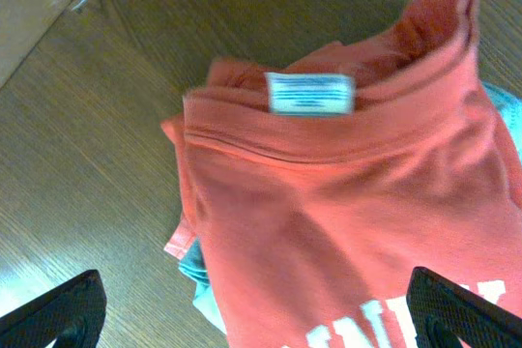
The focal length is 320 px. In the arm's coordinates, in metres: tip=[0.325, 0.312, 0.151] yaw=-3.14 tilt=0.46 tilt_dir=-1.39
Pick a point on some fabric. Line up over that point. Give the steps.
Fabric: at (336, 201)
Going straight down, the gripper lands at: (270, 230)
Gap right in the image ≈ 0.038 m
Gap up in the image ≈ 0.019 m
Image right, in the arm's axes = (cos(yaw), sin(yaw)) = (cos(-3.14), sin(-3.14)) = (-1.000, -0.002)
Image up, in the arm's axes = (-sin(yaw), cos(yaw)) = (0.002, -1.000)
Move = gap right × image right + gap up × image up = 0.038 × (-1.000, -0.002) + 0.019 × (0.002, -1.000) = (-0.038, -0.019) m
New position = tip + move = (0.325, 0.312) + (-0.038, -0.019) = (0.287, 0.293) m
Distance to move = √((-0.038)² + (-0.019)²) = 0.042 m
Lined up before moving (within 0.02 m)? 0.042 ≥ 0.02, so no
